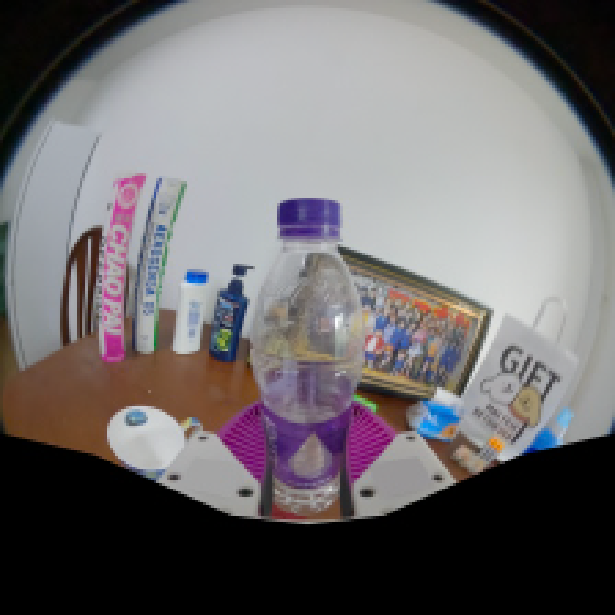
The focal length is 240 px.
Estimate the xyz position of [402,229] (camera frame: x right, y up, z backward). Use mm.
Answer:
(267, 221, -628)

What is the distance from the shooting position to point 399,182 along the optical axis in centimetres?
60.0

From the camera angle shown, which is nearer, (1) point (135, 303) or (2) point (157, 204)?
(2) point (157, 204)

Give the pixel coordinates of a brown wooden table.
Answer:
(70, 402)

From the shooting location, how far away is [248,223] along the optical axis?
65.1cm

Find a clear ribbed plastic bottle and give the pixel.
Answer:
(306, 344)

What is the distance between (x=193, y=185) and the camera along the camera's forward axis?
62.9 centimetres

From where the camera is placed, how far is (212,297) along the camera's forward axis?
70.4 cm

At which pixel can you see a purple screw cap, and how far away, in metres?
(308, 215), 0.089 metres

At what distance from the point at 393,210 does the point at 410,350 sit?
0.401m

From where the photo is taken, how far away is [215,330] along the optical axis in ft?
1.770

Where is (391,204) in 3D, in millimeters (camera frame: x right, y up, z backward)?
(235, 291, -616)

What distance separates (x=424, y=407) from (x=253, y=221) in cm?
67.5

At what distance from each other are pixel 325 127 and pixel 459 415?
2.893 feet

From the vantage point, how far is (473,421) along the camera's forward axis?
1.589 ft

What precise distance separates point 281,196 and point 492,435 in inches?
35.32

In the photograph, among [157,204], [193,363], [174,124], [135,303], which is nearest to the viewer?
[157,204]

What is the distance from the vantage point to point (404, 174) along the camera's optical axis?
1.943 feet

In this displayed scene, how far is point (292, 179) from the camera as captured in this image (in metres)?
0.618
